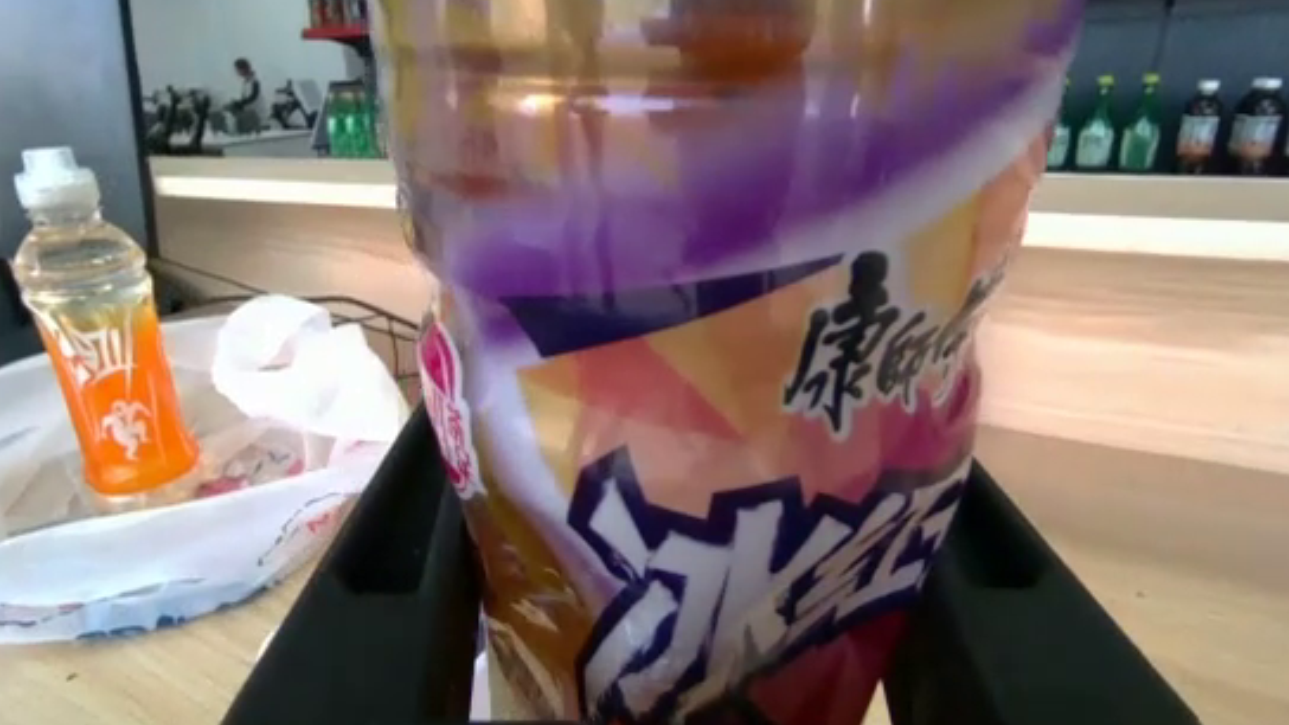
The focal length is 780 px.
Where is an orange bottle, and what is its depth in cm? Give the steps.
Position in the image: (77, 266)
Opposite edges: (41, 151), (154, 488)
Size in pixels = √((154 − 41)² + (488 − 151)²) = 355 px
True size ≈ 21.3 cm
Distance from the camera = focal length × true size / size in pixels = 780 × 21.3 / 355 = 46.8 cm
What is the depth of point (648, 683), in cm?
7.9
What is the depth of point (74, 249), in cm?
44.8
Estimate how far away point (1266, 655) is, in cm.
34.1
